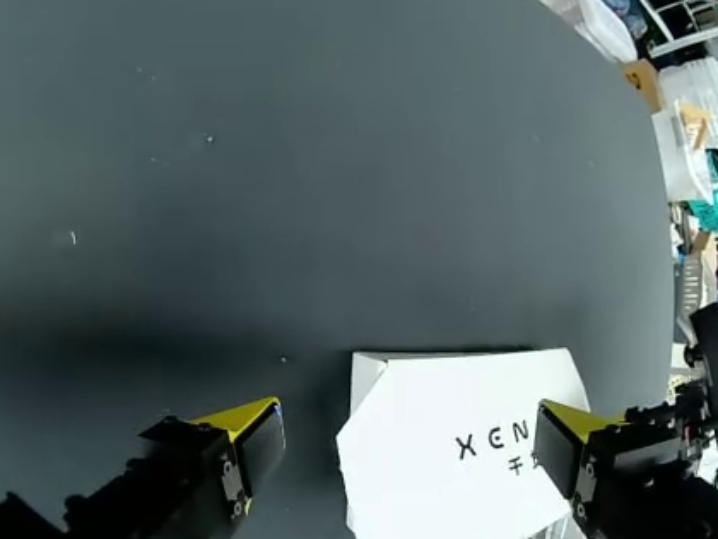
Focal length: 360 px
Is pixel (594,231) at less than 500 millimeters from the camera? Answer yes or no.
Yes
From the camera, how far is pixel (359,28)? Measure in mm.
It's about 263 millimeters away.
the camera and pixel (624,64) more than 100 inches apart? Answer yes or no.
No
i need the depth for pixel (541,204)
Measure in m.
0.338 meters from the camera.
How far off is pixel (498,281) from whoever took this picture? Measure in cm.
Maybe 30.4 centimeters.
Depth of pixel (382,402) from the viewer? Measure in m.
Around 0.194 meters.
